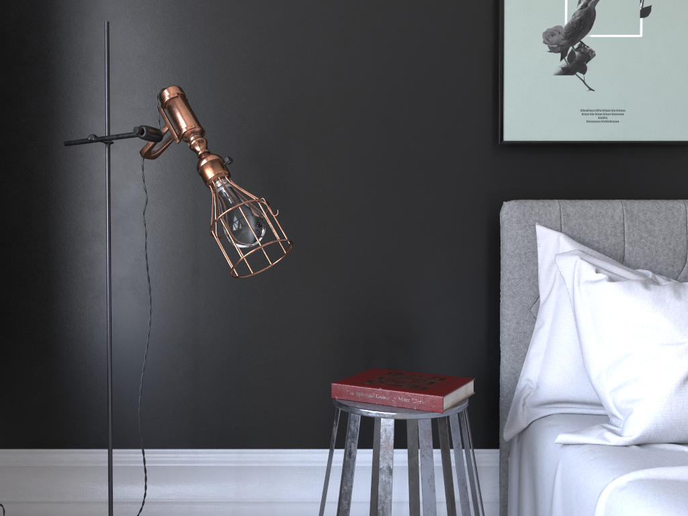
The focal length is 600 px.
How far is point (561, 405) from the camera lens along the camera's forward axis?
1954 mm

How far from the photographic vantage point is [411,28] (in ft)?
7.63

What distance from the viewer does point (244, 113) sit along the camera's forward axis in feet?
7.65

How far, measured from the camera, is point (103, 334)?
7.71ft

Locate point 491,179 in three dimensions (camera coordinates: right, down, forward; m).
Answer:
(0.58, -0.35, 2.34)

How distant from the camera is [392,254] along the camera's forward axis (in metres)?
2.34

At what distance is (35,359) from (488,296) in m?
1.80

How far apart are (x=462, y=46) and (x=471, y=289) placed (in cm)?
95

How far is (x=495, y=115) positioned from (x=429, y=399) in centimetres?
126

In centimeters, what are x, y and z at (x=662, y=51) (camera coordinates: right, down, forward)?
(122, -84, 228)

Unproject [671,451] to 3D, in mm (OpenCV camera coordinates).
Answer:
(844, 467, 1536)

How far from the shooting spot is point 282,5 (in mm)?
2323

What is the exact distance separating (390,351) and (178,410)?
87cm

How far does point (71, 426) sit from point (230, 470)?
0.65 metres

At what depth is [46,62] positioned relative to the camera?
7.64ft

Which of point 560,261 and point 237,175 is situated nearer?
point 560,261

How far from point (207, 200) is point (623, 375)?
1587mm

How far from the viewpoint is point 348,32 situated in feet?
7.63

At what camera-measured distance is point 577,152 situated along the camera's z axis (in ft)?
7.66

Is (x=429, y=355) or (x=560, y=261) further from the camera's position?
(x=429, y=355)

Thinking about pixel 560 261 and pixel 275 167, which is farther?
pixel 275 167
